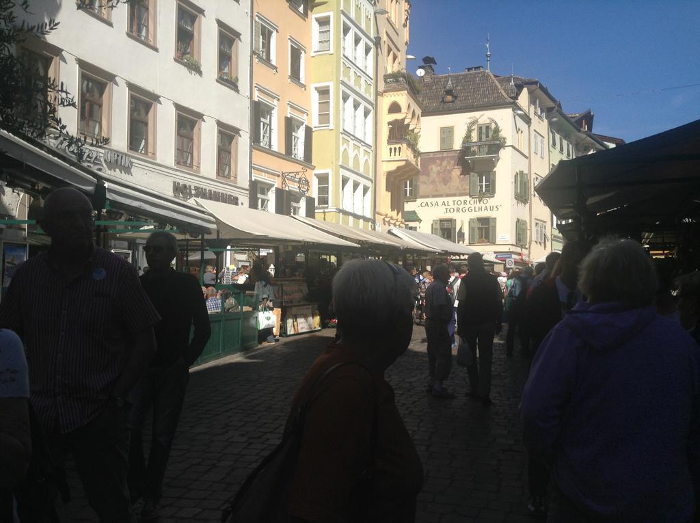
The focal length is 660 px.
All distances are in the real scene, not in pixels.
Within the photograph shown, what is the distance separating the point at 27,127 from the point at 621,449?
30.7ft

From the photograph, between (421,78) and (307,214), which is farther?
(421,78)

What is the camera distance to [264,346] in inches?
561

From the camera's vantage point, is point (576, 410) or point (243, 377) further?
point (243, 377)

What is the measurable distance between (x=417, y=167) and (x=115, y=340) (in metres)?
33.6

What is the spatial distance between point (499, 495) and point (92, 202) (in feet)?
17.8

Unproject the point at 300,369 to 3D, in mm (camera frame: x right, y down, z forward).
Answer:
(-811, 1768, 10812)

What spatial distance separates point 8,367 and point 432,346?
7.04 metres

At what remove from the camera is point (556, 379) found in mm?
2281

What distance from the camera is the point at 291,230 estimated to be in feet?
53.3

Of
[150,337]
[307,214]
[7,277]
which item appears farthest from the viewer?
[307,214]

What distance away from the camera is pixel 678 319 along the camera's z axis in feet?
11.9

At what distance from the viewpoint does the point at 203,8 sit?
64.5ft

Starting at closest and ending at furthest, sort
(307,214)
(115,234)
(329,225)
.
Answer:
1. (115,234)
2. (329,225)
3. (307,214)

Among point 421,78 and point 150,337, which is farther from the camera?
point 421,78

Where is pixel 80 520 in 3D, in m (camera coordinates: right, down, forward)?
(-1.73, 1.66, 4.24)

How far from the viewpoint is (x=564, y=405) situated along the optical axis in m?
2.31

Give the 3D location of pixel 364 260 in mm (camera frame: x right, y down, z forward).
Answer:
(45, -2, 2041)

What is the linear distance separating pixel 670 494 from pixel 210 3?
20488 mm

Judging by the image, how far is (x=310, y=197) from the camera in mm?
26312

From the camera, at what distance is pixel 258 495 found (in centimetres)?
172

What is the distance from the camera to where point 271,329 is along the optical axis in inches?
587

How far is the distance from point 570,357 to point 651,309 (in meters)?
0.33
